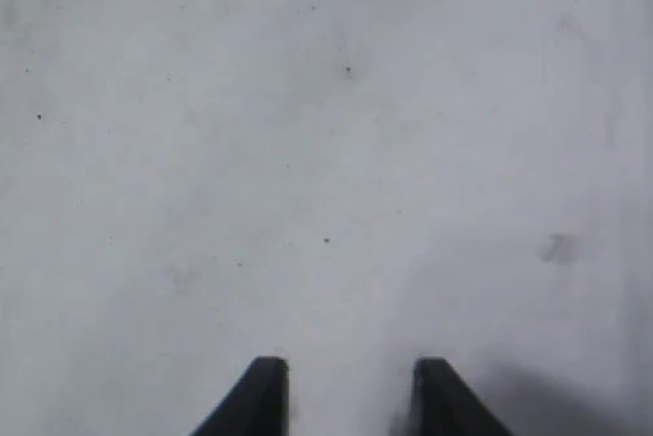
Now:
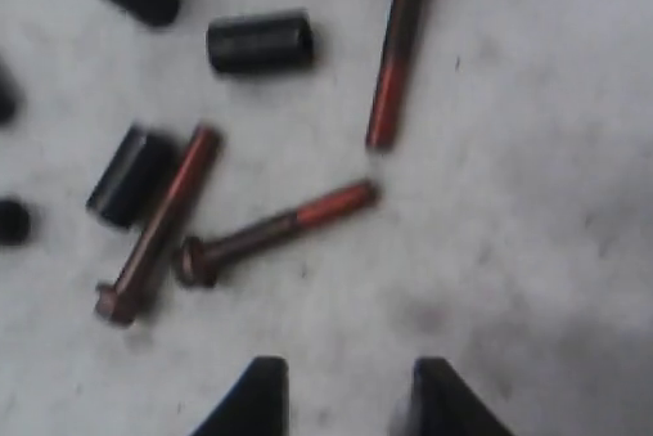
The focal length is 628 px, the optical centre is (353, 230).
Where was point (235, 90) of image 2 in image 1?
out of view
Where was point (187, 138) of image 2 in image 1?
out of view
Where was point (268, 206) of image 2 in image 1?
out of view
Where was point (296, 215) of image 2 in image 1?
out of view
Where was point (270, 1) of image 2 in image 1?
out of view
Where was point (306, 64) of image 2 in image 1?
out of view
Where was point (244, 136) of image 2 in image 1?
out of view
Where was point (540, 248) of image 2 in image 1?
out of view
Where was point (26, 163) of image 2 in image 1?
out of view
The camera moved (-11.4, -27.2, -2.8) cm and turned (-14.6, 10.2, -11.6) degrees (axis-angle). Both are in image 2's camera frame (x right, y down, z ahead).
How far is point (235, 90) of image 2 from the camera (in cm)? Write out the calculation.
In image 1: out of view, so can't triangulate
Depth by eye ≈ 22.5 cm
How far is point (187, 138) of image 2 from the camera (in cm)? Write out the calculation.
In image 1: out of view, so can't triangulate
Depth by eye ≈ 22.9 cm
